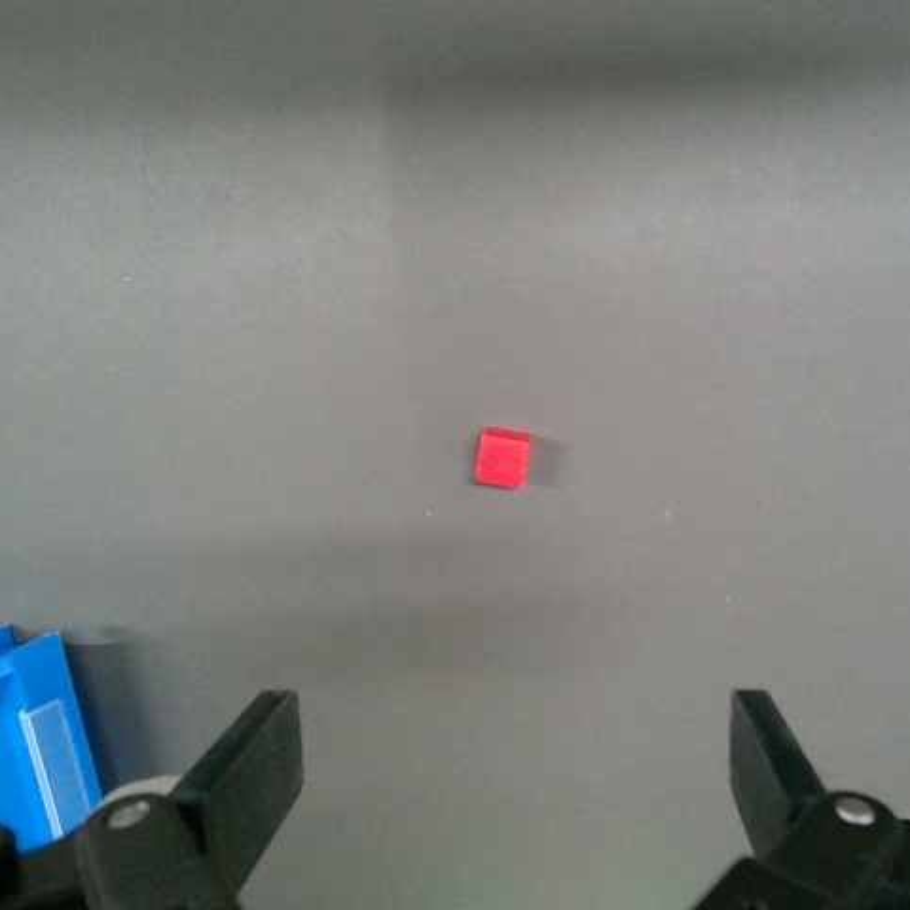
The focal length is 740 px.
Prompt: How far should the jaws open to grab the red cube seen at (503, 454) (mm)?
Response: 37

